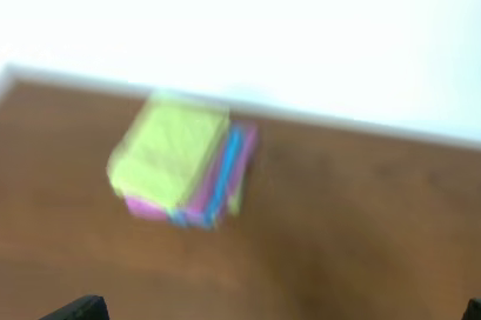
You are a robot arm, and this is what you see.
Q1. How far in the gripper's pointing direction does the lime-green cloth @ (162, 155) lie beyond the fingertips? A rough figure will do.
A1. 40cm

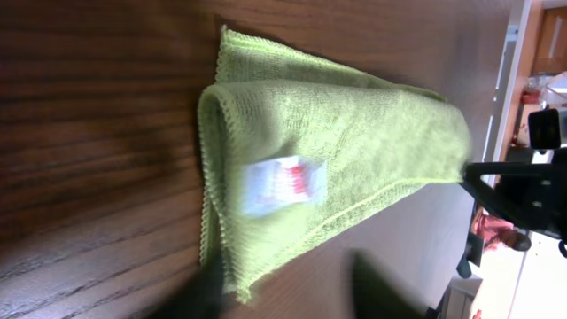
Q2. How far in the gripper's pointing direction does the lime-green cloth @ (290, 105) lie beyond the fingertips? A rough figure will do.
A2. 6cm

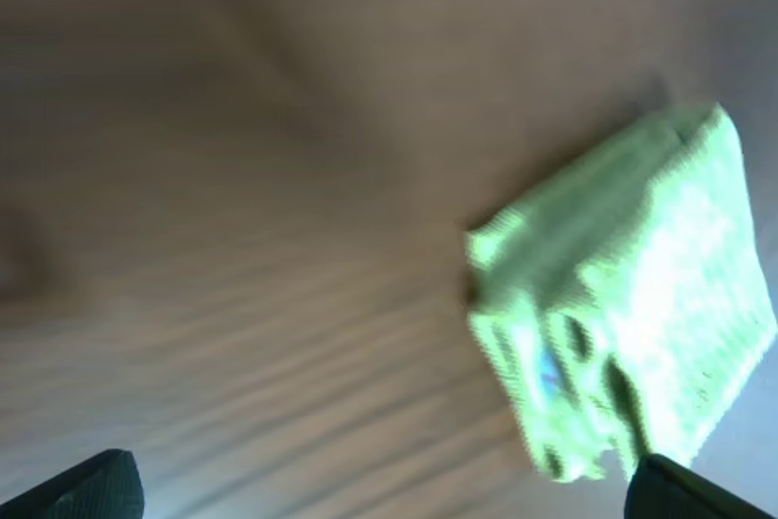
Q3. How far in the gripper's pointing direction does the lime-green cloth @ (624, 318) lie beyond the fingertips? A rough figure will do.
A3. 10cm

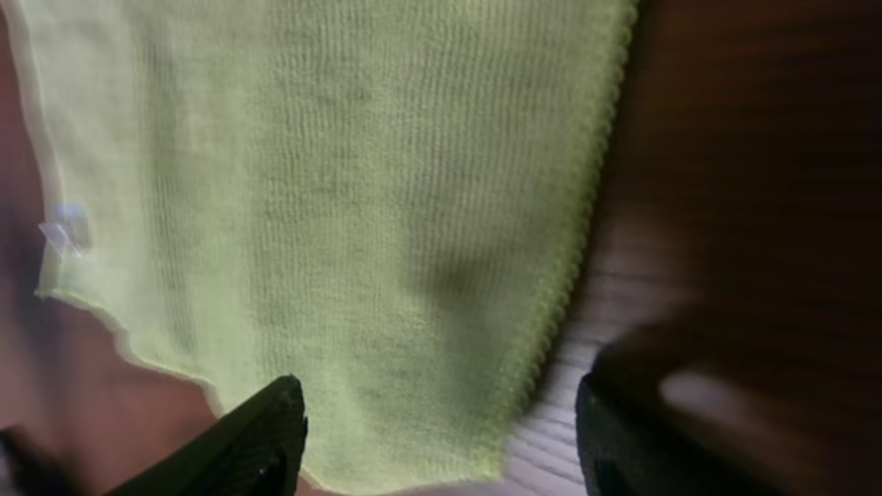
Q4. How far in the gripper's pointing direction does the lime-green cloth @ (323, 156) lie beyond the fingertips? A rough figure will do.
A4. 5cm

